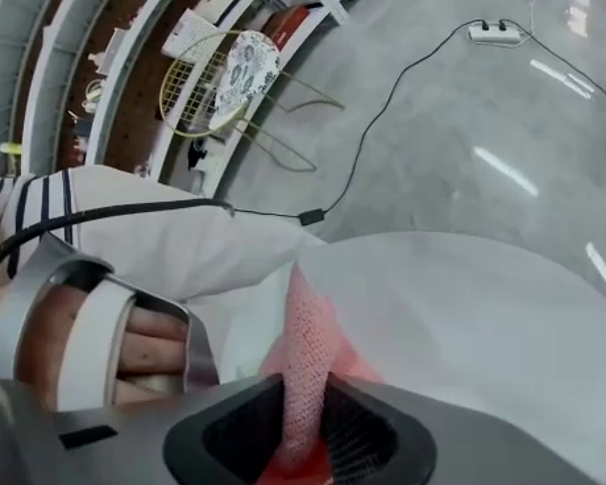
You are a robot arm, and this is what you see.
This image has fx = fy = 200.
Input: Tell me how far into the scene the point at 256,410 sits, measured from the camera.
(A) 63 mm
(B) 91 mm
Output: A
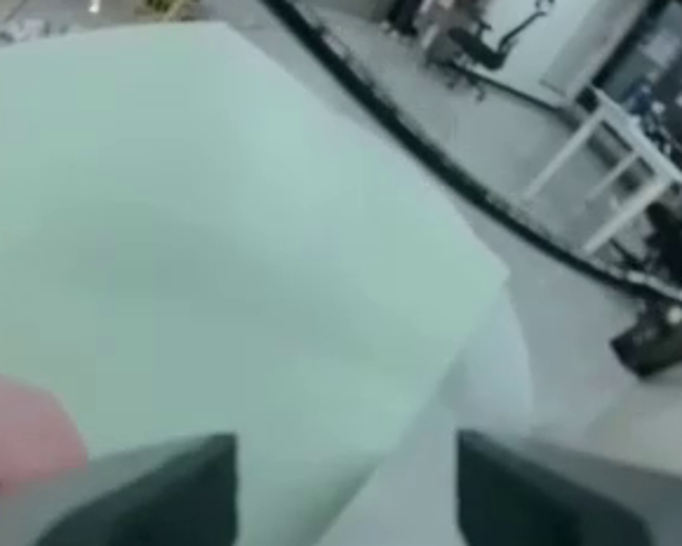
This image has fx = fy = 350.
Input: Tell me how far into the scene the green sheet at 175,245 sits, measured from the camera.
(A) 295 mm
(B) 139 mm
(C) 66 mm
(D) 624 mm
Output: B
